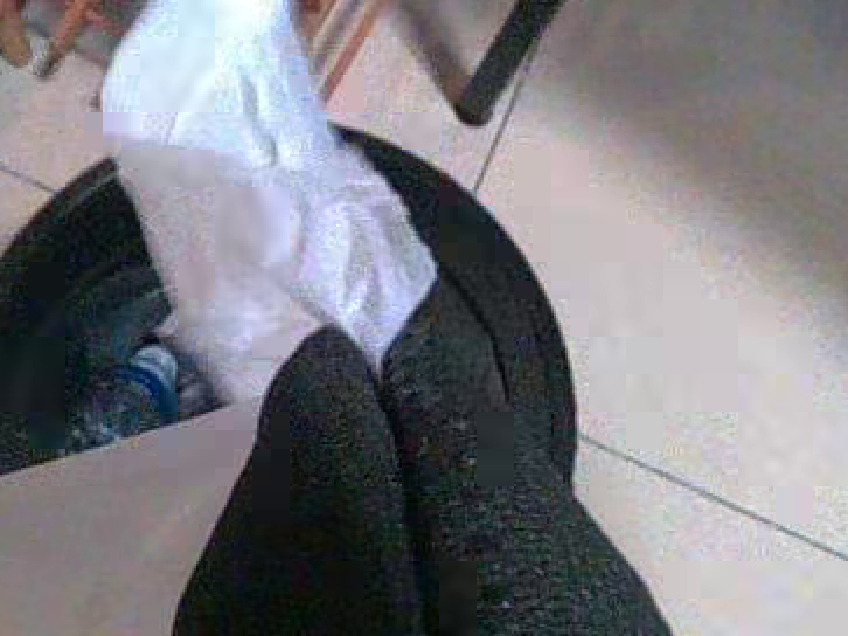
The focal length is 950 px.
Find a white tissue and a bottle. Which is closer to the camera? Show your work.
White tissue: at (276, 234), depth ≈ 11.6 cm
Bottle: at (131, 398), depth ≈ 54.5 cm
Compare the depths: 11.6 < 54.5
Closer to the camera: white tissue
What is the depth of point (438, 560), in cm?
6.3
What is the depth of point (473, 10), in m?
0.710
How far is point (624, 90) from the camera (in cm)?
71.3
